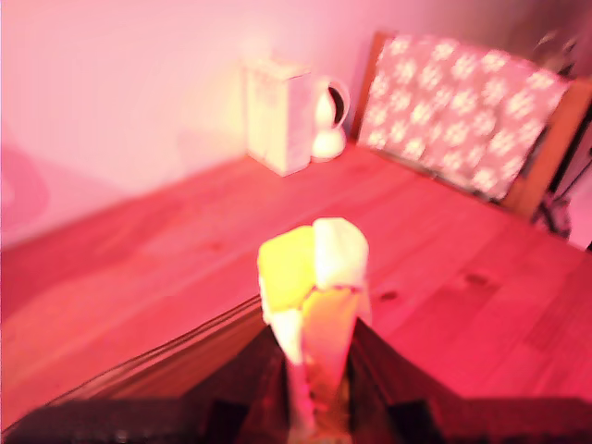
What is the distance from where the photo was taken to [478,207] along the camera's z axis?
0.583 meters

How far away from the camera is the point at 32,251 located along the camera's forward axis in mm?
476

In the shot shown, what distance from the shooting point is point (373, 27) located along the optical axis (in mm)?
719

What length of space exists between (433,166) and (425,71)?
142mm

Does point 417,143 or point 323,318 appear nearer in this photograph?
point 323,318

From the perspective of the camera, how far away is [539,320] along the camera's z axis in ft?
1.413

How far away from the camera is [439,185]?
62.4cm

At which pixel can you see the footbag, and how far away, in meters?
(313, 278), 0.101 meters

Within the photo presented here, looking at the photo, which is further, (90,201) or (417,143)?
(417,143)

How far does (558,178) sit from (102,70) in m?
0.966

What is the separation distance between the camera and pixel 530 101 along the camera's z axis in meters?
0.554

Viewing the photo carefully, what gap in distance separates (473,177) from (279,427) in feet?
1.982

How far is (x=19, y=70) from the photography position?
0.406m

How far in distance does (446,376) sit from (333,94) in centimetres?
42.5

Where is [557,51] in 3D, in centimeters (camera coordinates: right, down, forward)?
(78.7, -53.1, 127.4)

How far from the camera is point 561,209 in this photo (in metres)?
0.973

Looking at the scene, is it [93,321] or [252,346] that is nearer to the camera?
[252,346]

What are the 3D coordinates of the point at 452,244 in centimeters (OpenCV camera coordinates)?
(19.1, 2.4, 51.8)
